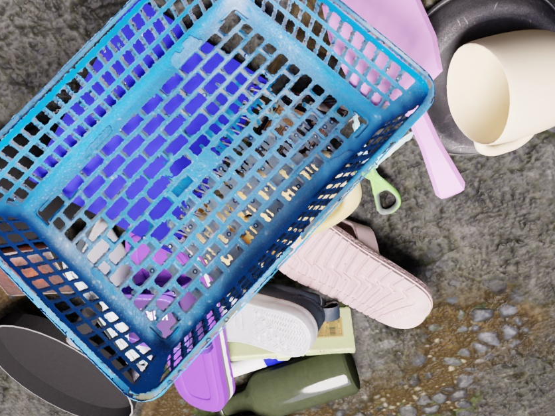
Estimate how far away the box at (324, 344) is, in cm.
83.3
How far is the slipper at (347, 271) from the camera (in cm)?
75.6
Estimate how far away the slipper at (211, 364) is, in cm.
73.5
